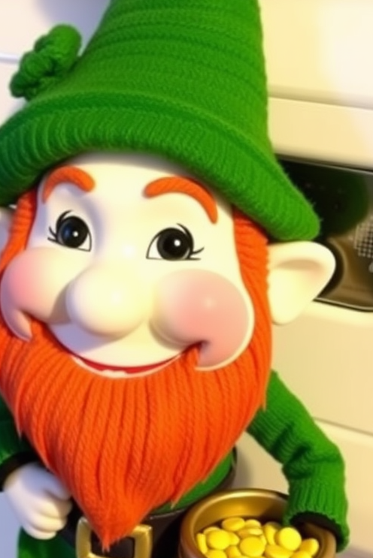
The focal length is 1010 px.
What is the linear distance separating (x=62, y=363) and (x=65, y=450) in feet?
0.10

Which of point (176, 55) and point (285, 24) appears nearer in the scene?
point (176, 55)

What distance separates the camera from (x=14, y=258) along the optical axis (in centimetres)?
35

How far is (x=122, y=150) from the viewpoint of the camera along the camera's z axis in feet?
1.11

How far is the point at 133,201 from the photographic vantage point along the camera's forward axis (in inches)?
13.4

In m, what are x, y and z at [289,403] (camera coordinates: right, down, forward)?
(0.04, 0.05, 0.41)

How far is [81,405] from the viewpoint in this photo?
13.6 inches

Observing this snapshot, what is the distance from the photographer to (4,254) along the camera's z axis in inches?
14.5

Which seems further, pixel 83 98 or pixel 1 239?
pixel 1 239

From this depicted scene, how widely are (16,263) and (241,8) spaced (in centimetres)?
12

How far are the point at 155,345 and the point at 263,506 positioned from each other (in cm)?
10

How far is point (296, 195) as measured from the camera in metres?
0.36

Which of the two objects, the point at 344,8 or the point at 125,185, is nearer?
the point at 125,185

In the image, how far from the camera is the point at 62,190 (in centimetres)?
35

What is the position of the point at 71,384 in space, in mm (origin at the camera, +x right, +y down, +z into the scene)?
(-40, 36, 347)

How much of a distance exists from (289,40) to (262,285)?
0.12m

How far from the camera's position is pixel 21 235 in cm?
37

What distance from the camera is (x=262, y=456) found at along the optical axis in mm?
449

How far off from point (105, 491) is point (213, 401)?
5 cm

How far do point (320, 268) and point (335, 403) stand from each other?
81 millimetres

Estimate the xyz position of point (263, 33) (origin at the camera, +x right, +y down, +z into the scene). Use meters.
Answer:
(0.03, -0.10, 0.42)
